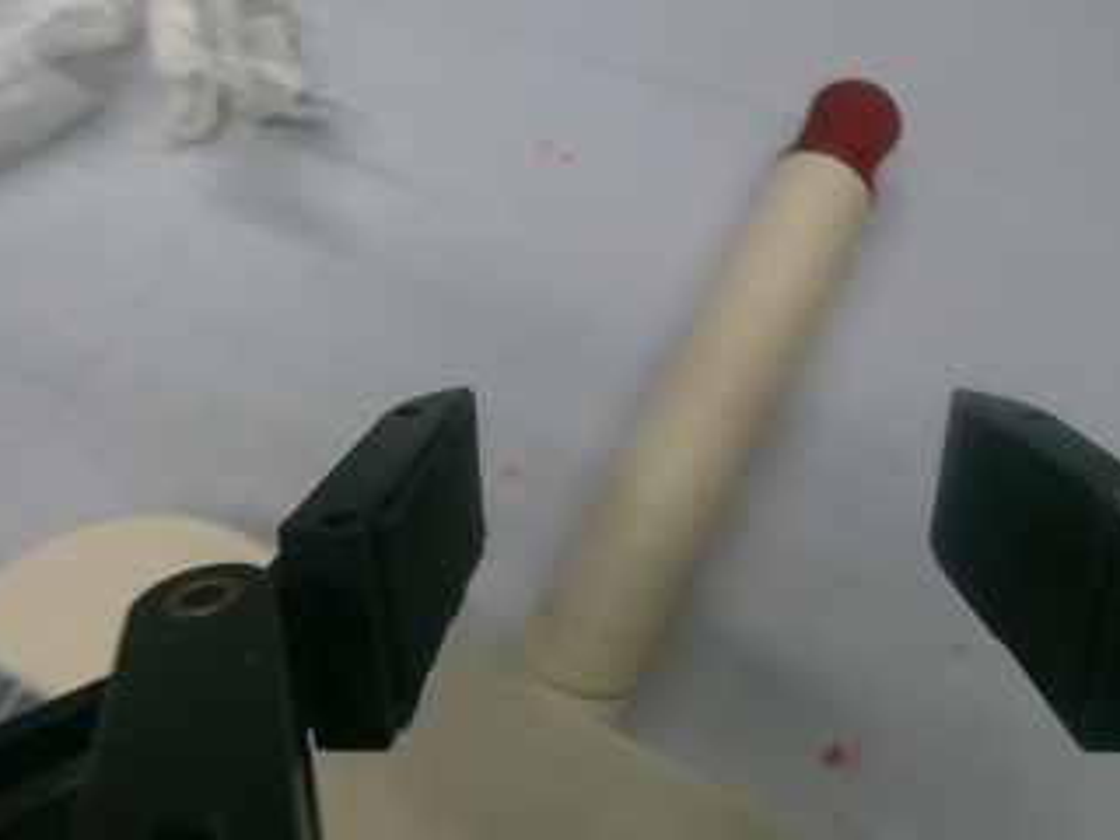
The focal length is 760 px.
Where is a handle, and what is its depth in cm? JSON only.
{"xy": [733, 421], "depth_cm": 15.3}
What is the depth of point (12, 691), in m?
0.118
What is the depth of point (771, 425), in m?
0.156
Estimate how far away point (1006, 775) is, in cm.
13.1
